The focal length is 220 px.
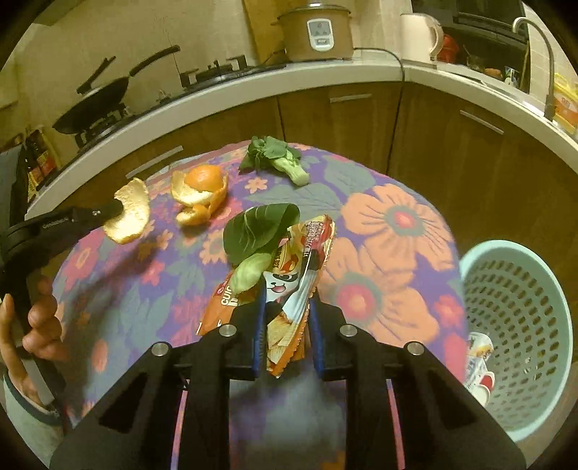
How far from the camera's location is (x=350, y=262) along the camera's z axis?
6.78 inches

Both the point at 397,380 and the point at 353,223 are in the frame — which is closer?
the point at 397,380

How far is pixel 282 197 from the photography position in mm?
243

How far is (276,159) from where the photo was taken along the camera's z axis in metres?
0.261

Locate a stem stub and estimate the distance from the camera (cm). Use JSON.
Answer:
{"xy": [256, 242], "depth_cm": 15.0}

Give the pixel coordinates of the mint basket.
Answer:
[520, 318]

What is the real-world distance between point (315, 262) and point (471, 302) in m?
0.371

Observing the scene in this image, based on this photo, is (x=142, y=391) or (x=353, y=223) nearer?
(x=142, y=391)

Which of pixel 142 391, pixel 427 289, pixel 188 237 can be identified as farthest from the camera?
pixel 188 237

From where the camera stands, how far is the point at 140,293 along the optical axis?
0.188m

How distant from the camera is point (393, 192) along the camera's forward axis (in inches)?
8.55

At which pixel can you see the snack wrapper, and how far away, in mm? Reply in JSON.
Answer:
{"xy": [299, 289], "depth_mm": 105}

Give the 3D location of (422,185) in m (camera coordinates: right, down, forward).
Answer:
(0.485, -0.181, 0.685)

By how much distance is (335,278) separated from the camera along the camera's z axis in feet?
0.544

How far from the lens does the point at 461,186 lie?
0.524 metres

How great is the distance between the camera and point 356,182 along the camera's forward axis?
23.7cm

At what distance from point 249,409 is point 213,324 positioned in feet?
0.206

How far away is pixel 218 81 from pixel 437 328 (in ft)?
1.908

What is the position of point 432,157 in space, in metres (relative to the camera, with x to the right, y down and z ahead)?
(0.472, -0.256, 0.586)

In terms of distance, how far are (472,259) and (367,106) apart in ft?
1.665
